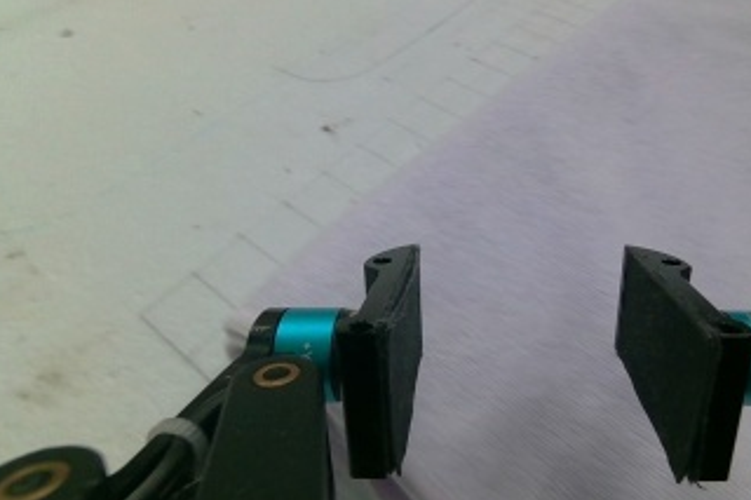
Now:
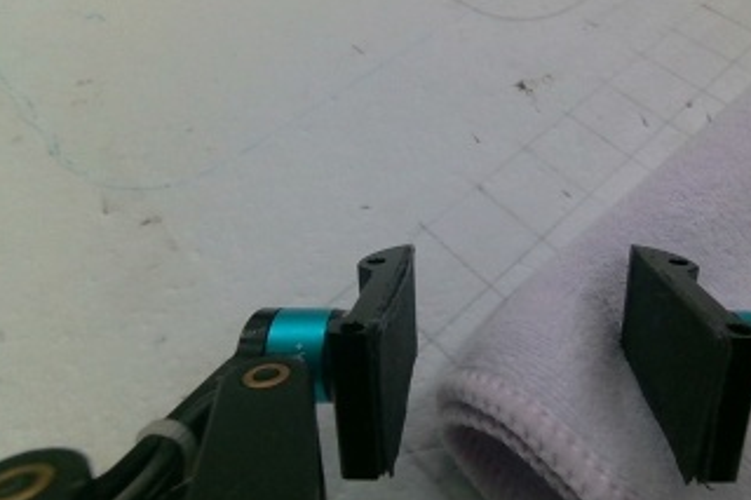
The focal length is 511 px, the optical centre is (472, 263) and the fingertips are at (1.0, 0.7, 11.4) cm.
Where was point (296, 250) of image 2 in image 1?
[140, 263]
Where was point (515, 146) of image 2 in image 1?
[316, 172]
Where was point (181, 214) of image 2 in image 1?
[42, 247]
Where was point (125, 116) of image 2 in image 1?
out of view
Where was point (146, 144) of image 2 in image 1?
[12, 198]
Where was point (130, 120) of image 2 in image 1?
out of view
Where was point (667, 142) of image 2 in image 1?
[432, 157]
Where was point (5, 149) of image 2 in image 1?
out of view
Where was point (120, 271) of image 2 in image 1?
out of view
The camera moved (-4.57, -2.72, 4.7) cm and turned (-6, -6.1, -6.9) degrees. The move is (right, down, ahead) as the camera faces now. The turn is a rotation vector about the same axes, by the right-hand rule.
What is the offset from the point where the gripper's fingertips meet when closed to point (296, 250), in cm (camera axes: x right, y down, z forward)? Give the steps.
Same point in image 1: (140, 263)
Lens distortion: small
Without the rotation = (140, 263) rotated by (6, 6.1, 6.9) degrees = (215, 176)
Parallax in x = 215 − 296 = -81 px
Pixels from centre = 215 − 472 = -257 px
Depth = (focal length × move right − pixels from centre × move ahead) / parallax = (511 × (-4.57) − (-257) × 4.7) / (-81) = (-2335.27 − (-1207.9)) / (-81) = -1127.37 / (-81) = 13.9 cm
Right of the camera = (x − centre x) × depth / focal length = (296 − 472) × 13.9 / 511 = -4.8 cm
Down from the camera = (y − centre y) × depth / focal length = (250 − 263) × 13.9 / 511 = -0.4 cm
Offset = (right, down, depth) − fingertips = (-4.8, -0.4, 13.9) − (1.0, 0.7, 11.4) = (-5.8, -1.1, 2.5) cm
Between the fingers? no
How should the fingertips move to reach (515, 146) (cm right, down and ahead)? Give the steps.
Same point in image 1: (316, 172)
Lens distortion: small
Without the rotation = (316, 172) rotated by (6, 6.1, 6.9) degrees = (386, 104)
Parallax in x = 386 − 515 = -129 px
Pixels from centre = 386 − 472 = -86 px
Depth = (focal length × move right − pixels from centre × move ahead) / parallax = (511 × (-4.57) − (-86) × 4.7) / (-129) = (-2335.27 − (-404.2)) / (-129) = -1931.07 / (-129) = 15.0 cm
Right of the camera = (x − centre x) × depth / focal length = (515 − 472) × 15.0 / 511 = 1.3 cm
Down from the camera = (y − centre y) × depth / focal length = (146 − 263) × 15.0 / 511 = -3.4 cm
Offset = (right, down, depth) − fingertips = (1.3, -3.4, 15.0) − (1.0, 0.7, 11.4) = (0.3, -4.1, 3.6) cm
Between the fingers? no
